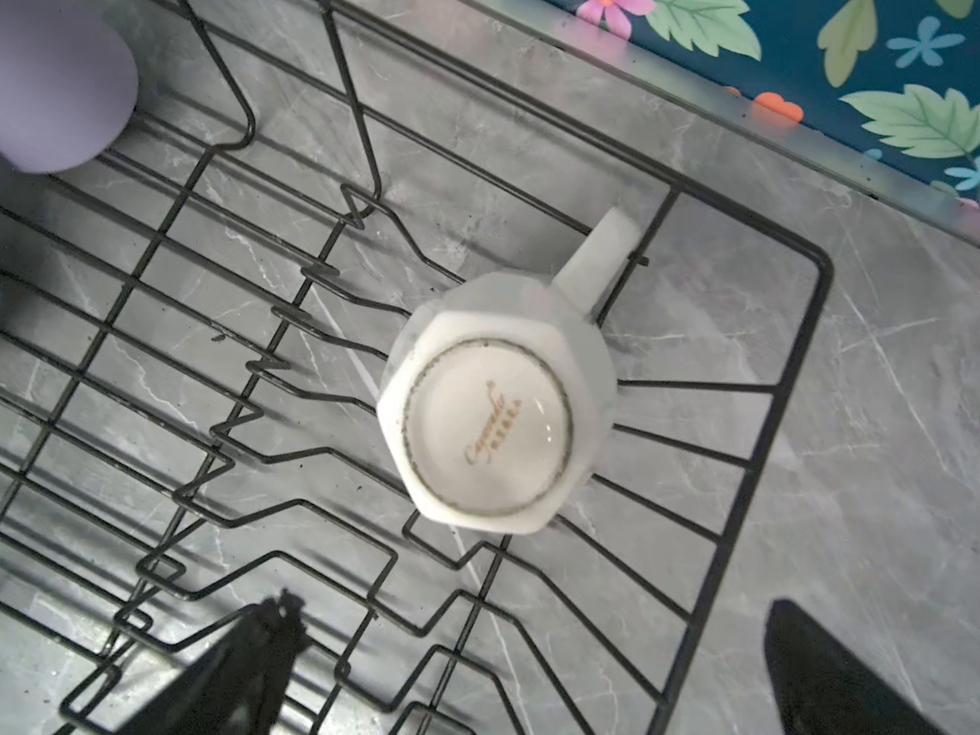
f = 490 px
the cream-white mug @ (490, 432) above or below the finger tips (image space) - above
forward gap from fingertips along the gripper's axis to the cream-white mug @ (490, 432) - 4.7 cm
